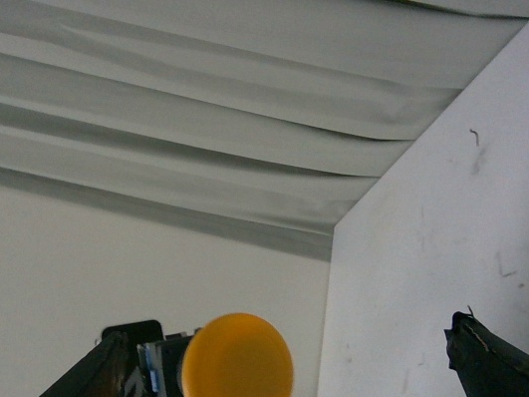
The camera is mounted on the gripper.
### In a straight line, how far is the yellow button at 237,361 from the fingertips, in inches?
~1.0 inches

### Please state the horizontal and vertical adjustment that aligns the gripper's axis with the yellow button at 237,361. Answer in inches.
0.3 inches to the left; 0.8 inches down

